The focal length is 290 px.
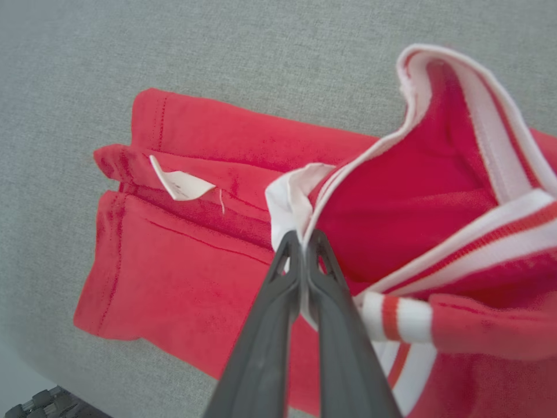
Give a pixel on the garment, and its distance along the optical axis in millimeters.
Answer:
[174,273], 188 millimeters

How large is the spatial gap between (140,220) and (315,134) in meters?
0.128

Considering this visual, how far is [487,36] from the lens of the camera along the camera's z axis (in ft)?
0.577

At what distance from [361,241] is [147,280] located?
0.140 m

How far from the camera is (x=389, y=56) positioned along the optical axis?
18.9 centimetres

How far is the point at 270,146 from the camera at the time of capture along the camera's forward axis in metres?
0.186

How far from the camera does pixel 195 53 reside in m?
0.233

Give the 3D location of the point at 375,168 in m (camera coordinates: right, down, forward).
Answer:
(0.054, -0.023, 0.154)

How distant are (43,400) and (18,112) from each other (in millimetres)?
239

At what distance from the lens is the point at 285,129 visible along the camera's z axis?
186 mm

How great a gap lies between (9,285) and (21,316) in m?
0.029

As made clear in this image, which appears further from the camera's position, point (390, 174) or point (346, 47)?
point (346, 47)

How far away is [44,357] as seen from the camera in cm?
21.7

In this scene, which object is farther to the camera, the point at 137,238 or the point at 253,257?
the point at 137,238

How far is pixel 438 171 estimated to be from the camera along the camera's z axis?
0.152 m

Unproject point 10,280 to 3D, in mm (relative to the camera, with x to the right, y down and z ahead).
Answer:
(-217, 58, 244)

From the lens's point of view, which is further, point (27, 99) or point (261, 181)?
point (27, 99)

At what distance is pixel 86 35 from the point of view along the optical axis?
0.275 meters
